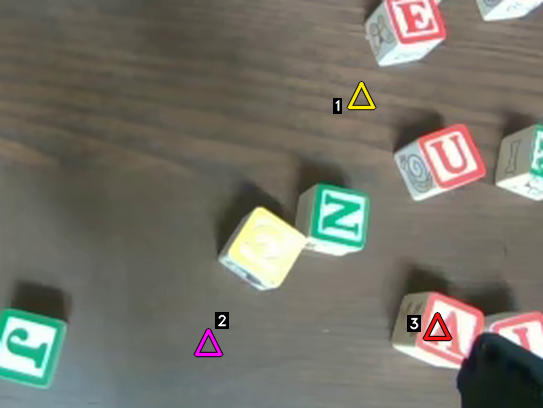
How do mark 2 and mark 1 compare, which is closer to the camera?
mark 2

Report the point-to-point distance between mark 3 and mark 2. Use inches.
4.5 inches

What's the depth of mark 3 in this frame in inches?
12.9 inches

